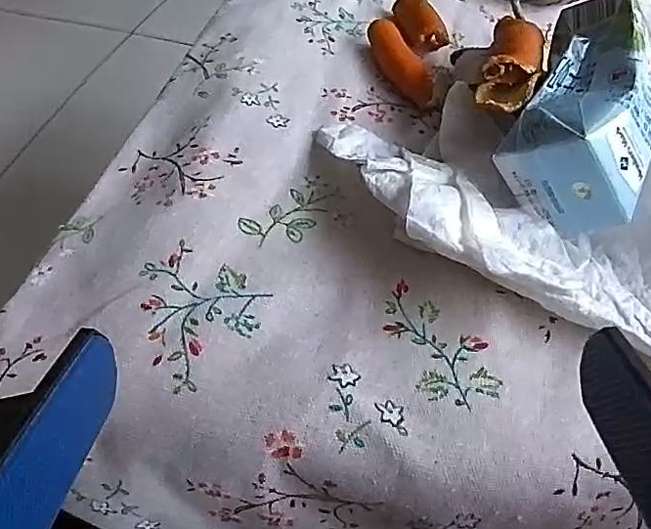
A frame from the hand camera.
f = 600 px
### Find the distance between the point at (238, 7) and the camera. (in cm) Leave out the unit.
33.0

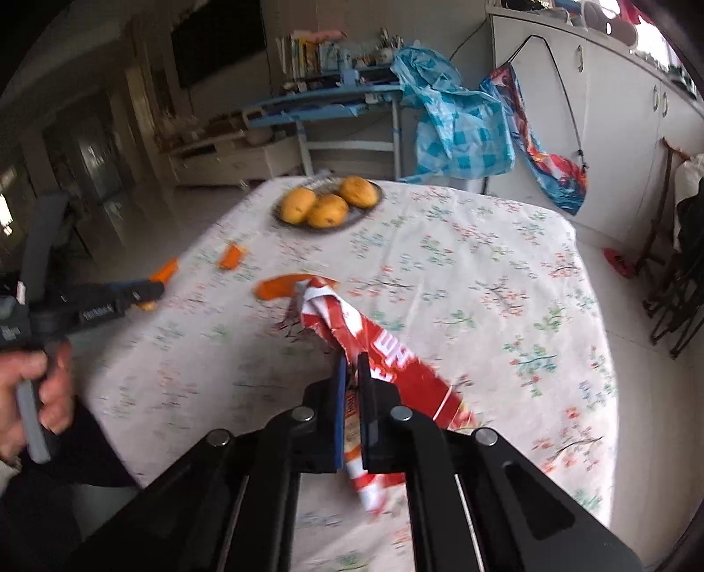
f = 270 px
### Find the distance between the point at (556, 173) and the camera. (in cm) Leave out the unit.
77.1

